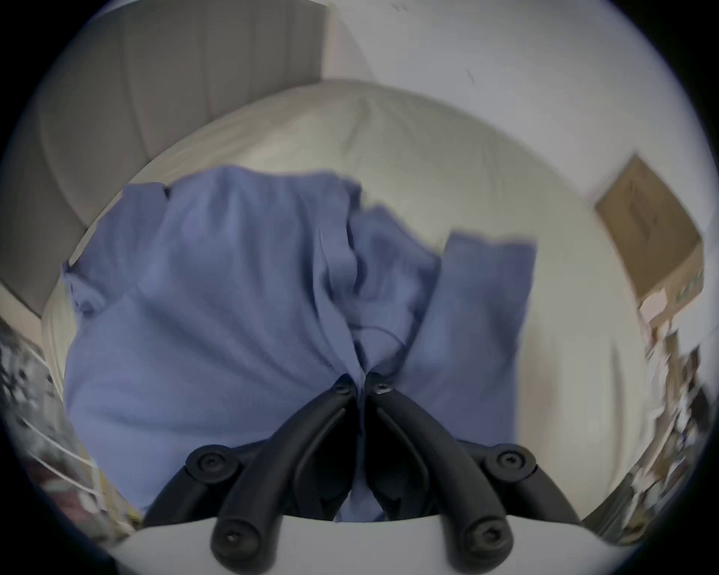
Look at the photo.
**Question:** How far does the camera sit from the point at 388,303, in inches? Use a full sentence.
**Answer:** The point at 388,303 has a depth from the camera of 5.3in.

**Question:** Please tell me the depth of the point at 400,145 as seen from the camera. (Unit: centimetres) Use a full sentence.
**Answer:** In camera coordinates, the point at 400,145 has a depth of 24.5cm.

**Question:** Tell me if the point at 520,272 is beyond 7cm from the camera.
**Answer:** Yep

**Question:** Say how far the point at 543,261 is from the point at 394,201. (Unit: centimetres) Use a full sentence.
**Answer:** From the point at 543,261 to the point at 394,201 it is 21.1cm.

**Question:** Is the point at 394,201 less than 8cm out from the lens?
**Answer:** Nope

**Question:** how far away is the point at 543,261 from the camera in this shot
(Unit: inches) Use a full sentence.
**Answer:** Relative to the camera, the point at 543,261 sits at a depth of 8.1in.

